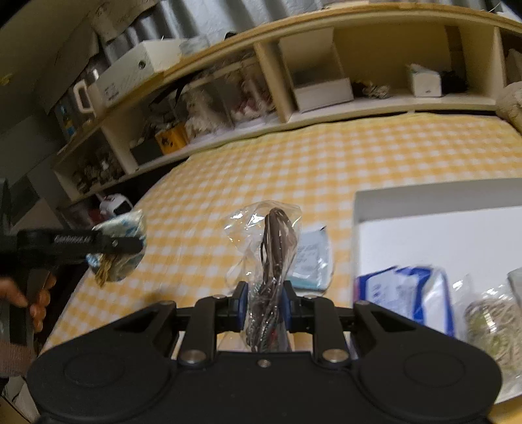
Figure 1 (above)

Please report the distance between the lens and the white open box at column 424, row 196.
~27.7 centimetres
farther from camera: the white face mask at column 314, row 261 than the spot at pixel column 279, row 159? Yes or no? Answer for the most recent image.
No
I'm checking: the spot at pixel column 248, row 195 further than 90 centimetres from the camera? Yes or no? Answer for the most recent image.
No
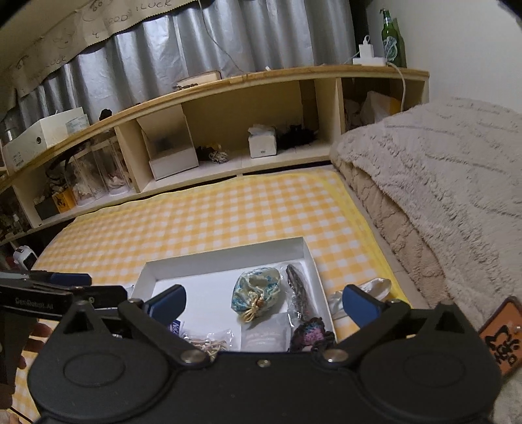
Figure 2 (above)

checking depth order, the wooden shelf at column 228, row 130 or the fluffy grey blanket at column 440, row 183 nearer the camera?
The fluffy grey blanket
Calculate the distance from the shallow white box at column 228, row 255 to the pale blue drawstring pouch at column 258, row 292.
~11.7 centimetres
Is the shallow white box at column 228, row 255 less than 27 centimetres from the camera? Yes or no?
No
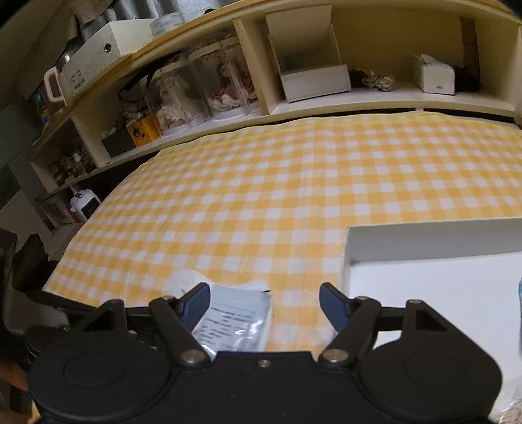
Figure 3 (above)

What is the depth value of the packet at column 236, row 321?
~22.9 centimetres
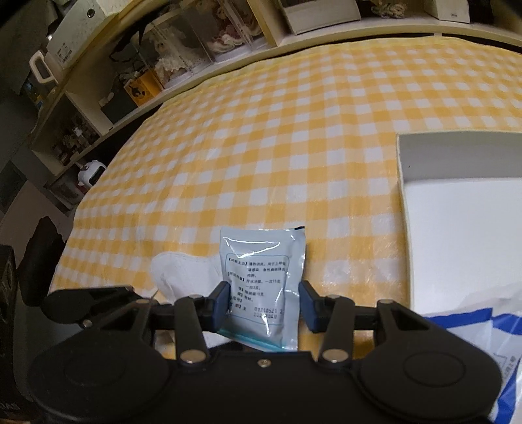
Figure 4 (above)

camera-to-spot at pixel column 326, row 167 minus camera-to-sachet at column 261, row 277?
~9.0 centimetres
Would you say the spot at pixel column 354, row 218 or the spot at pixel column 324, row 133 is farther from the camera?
The spot at pixel column 324, row 133
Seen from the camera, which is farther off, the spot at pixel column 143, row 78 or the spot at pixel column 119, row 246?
The spot at pixel column 143, row 78
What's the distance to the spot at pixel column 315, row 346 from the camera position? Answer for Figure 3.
~19.4 centimetres
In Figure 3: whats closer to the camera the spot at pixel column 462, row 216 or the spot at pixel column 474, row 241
The spot at pixel column 474, row 241
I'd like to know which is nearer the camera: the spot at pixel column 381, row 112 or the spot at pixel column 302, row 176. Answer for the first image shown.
The spot at pixel column 302, row 176
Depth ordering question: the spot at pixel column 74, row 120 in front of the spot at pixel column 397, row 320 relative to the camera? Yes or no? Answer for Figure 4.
No
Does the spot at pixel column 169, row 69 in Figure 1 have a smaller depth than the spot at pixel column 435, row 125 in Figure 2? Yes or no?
No
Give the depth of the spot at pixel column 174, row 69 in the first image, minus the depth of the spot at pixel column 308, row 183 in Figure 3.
22.2 centimetres
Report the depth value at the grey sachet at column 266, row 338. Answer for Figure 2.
~30.3 centimetres
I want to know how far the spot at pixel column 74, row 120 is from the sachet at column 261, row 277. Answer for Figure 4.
~144.5 centimetres
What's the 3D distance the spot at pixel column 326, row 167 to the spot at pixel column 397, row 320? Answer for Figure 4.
~18.0 centimetres
